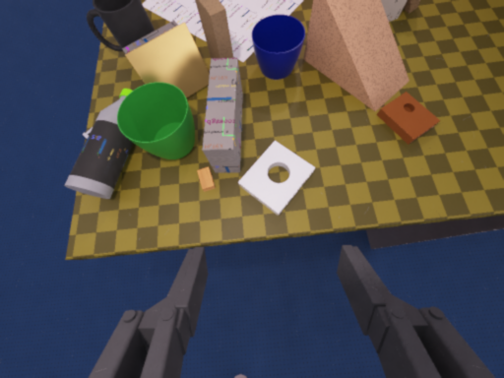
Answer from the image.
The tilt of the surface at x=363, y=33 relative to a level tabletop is 37 degrees.
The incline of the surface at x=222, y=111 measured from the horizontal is 0 degrees.
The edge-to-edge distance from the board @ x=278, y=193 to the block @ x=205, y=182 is 4 centimeters.
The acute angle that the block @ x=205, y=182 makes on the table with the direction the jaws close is 72 degrees.
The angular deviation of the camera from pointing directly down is 19 degrees.
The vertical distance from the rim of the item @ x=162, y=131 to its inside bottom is 8 centimeters.
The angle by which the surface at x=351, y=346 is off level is 0 degrees.
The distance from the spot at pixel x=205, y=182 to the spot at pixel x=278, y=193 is 11 centimeters.
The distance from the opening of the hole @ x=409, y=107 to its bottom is 1 centimeter.
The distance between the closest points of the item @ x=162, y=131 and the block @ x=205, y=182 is 4 centimeters.
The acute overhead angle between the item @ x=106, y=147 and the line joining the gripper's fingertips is 78 degrees.
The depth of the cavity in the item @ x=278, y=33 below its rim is 6 centimeters.
